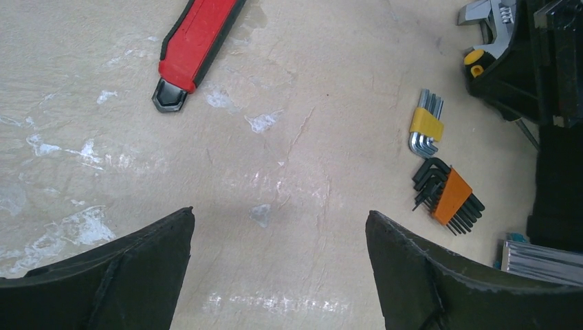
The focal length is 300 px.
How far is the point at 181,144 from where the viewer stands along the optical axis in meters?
0.208

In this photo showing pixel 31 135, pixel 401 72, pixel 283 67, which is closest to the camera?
pixel 31 135

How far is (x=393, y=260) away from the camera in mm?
108

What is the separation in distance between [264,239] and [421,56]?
8.57 inches

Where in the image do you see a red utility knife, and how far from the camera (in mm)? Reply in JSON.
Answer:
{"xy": [199, 48], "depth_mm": 199}

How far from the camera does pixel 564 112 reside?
194 millimetres

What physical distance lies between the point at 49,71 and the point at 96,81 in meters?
0.027

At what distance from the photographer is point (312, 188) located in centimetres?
23.5

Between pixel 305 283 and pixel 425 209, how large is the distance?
12.7 cm

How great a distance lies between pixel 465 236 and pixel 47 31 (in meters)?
0.366

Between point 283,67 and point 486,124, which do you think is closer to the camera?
point 283,67

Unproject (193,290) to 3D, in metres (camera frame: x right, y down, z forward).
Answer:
(-0.072, 0.086, 0.205)

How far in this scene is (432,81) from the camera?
27.6 cm

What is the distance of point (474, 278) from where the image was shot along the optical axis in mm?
70

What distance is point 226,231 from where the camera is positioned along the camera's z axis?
214 millimetres

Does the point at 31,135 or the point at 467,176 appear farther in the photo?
the point at 467,176

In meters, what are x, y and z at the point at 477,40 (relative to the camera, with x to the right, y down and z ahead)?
(0.184, -0.129, 0.296)

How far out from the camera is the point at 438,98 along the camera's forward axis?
272 millimetres
